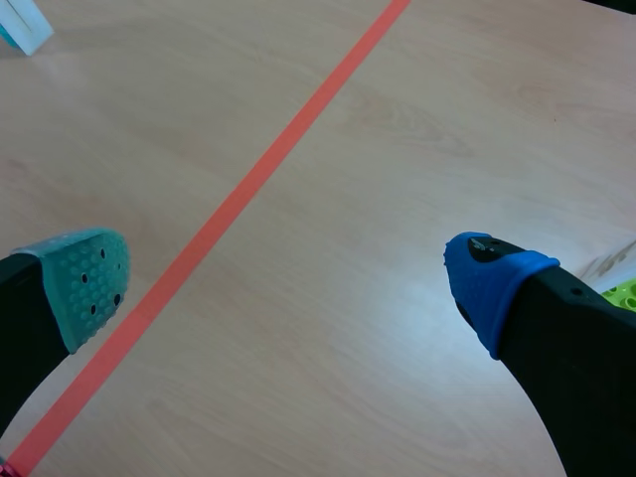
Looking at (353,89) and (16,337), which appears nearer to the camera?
(16,337)

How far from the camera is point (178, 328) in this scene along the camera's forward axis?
0.313 meters

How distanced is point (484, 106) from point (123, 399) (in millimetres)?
426

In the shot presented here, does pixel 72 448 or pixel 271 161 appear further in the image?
pixel 271 161

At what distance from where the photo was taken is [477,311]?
99 mm

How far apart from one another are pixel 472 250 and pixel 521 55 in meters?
0.438

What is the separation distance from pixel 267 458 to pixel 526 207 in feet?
0.979

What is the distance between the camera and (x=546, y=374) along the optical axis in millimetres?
79

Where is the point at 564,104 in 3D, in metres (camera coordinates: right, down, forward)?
(0.252, -0.138, 0.402)

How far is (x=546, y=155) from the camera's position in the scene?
374 millimetres

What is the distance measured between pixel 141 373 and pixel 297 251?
0.155 metres

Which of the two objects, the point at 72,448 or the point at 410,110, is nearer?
the point at 72,448

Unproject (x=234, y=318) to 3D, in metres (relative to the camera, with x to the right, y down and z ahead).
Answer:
(-0.073, 0.067, 0.316)

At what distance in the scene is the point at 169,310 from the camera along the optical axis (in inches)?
12.59

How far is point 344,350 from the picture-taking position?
0.301m

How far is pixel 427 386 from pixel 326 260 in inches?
4.98

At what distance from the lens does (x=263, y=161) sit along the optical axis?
382mm

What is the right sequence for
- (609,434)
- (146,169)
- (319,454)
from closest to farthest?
(609,434), (319,454), (146,169)

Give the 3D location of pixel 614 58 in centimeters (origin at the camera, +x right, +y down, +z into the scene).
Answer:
(32.6, -20.0, 43.0)

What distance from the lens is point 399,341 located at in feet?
0.990

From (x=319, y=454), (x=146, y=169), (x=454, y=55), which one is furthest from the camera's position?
(x=454, y=55)

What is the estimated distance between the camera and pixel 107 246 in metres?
0.101

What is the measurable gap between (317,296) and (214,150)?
0.185 m
